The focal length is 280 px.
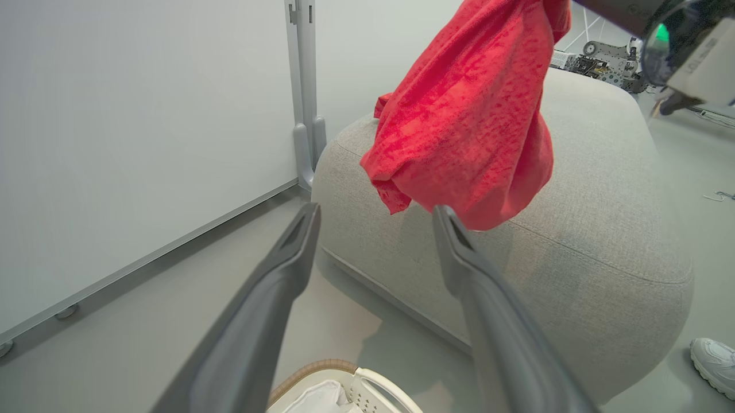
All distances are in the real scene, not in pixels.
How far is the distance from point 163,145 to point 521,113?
56.3 cm

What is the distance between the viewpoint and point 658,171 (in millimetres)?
418

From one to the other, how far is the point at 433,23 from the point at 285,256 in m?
1.18

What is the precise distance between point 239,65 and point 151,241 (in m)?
0.39

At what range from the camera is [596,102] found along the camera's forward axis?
0.66 metres

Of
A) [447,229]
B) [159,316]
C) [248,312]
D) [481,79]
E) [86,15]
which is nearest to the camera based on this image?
[248,312]

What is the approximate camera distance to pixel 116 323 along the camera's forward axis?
50.2 centimetres

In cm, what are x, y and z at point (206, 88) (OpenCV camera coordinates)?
(-29.9, -20.2, 50.8)

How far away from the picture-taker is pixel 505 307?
0.213 ft

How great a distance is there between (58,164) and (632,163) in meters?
0.87

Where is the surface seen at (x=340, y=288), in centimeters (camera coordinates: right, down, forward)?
(-5.9, 20.1, 60.9)

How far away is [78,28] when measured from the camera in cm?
34.1

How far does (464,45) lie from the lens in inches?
6.20

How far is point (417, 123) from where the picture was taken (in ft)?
0.53

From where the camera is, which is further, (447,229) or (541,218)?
(541,218)

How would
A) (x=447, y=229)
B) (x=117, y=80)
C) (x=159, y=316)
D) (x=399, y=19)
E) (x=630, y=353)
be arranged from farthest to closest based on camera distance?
(x=399, y=19) → (x=159, y=316) → (x=117, y=80) → (x=630, y=353) → (x=447, y=229)

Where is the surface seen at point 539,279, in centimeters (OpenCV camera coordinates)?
(20.0, 9.7, 32.1)

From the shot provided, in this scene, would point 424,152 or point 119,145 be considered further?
point 119,145

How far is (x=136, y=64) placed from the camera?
1.344 ft

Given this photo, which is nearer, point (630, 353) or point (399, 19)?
point (630, 353)

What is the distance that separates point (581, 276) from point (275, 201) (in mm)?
741

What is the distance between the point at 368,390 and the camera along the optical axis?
1.130ft

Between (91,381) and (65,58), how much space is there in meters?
0.50
